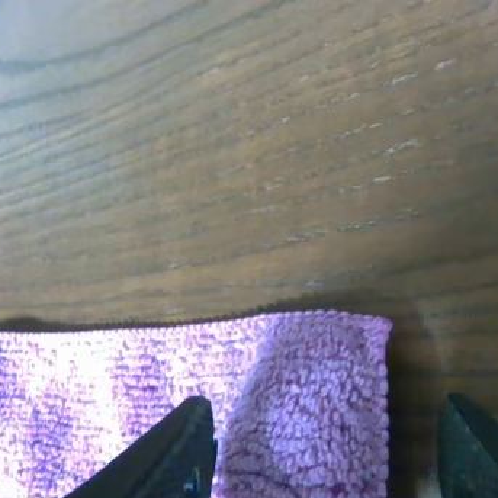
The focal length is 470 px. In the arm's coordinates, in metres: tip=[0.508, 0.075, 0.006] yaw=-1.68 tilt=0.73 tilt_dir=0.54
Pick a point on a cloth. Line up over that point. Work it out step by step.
Cloth: pixel (0, 413)
Going straight down, the gripper lands at: (321, 431)
Error right in the image ≈ -0.135 m
Error up in the image ≈ -0.011 m (as if seen from straight overhead; perspective puts the point's pixel above the landing spot)
Image right, in the arm's axes = (cos(yaw), sin(yaw)) = (cos(-1.68), sin(-1.68)) = (-0.109, -0.994)
Image up, in the arm's axes = (-sin(yaw), cos(yaw)) = (0.994, -0.109)
Move = error right × image right + error up × image up = -0.135 × (-0.109, -0.994) + (-0.011) × (0.994, -0.109) = (0.004, 0.135) m
Goal = tip + move = (0.508, 0.075) + (0.004, 0.135) = (0.512, 0.210) m
Length of the move = √(0.004² + 0.135²) = 0.135 m
Lined up to begin with (within 0.02 m)? 0.135 ≥ 0.02, so no
